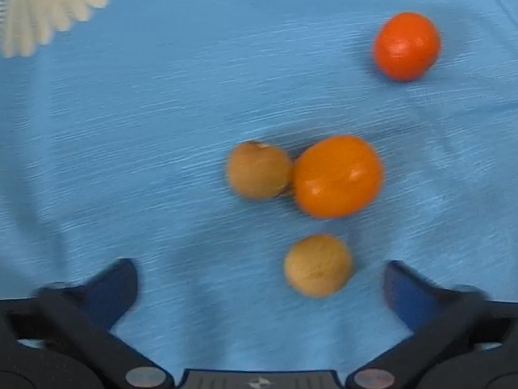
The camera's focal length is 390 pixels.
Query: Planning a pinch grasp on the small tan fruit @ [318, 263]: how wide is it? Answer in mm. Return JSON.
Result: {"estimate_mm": 27}
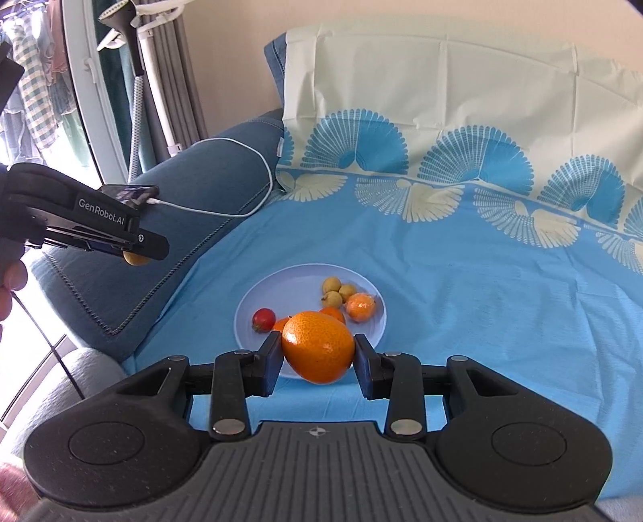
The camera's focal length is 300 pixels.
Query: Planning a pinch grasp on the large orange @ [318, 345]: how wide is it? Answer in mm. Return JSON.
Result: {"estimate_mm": 32}
